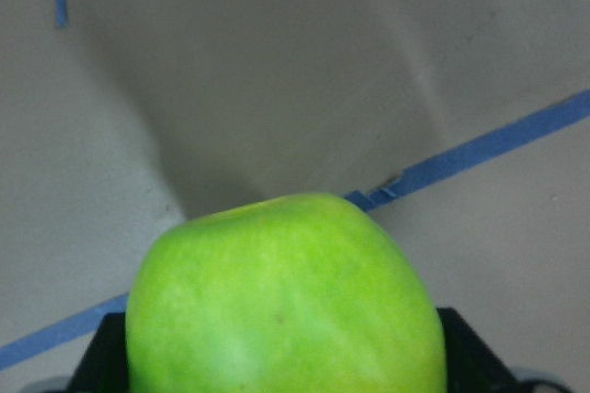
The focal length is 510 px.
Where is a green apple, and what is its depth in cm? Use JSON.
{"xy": [284, 300], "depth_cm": 13.9}
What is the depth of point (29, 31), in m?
0.160
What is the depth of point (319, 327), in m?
0.134
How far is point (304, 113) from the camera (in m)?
0.169
